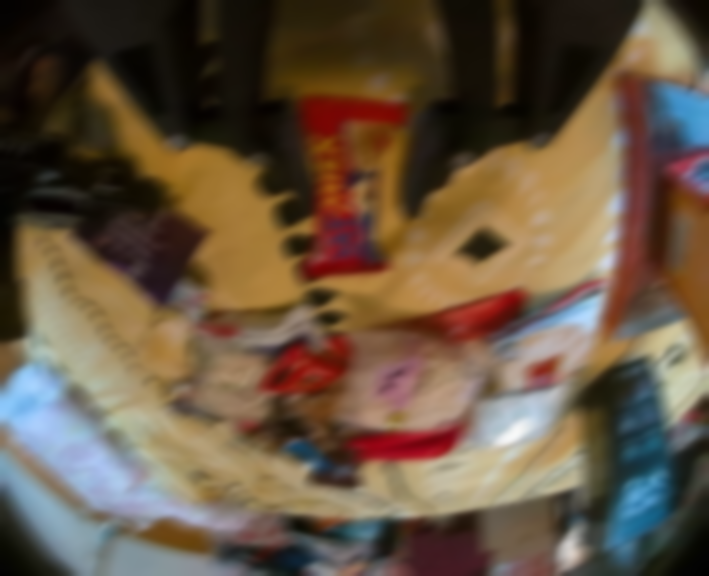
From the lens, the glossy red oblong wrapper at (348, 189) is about 10.5 centimetres away.
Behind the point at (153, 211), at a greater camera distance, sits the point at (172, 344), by 10.4 centimetres.
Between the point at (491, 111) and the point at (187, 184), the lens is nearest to the point at (491, 111).
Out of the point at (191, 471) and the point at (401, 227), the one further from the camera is the point at (191, 471).
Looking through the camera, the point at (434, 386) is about 14.1 centimetres away.
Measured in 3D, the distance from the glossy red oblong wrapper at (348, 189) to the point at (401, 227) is 3.1 centimetres.
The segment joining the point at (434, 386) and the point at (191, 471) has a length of 69.7 centimetres.
